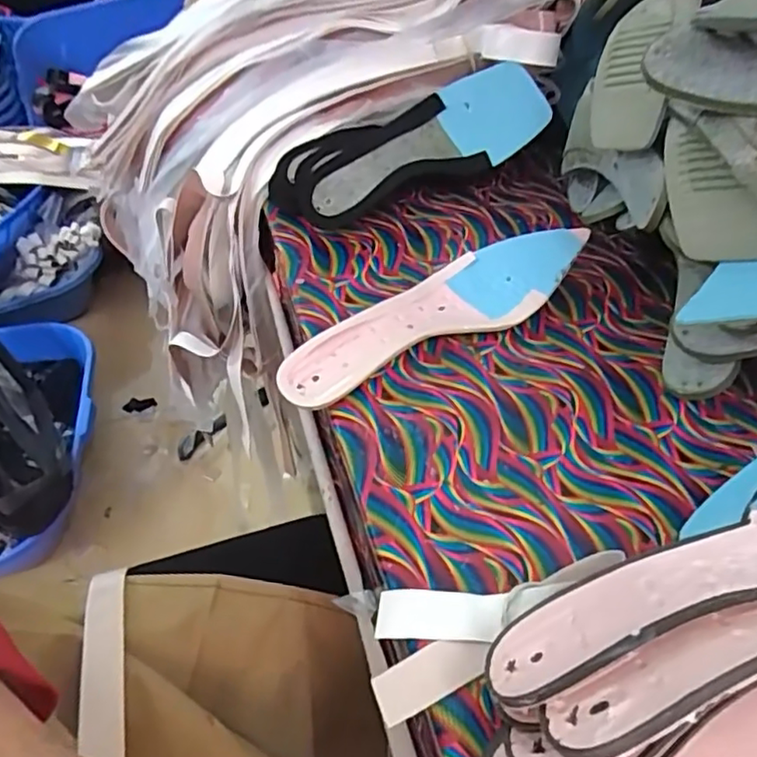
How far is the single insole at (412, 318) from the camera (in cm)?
44.4
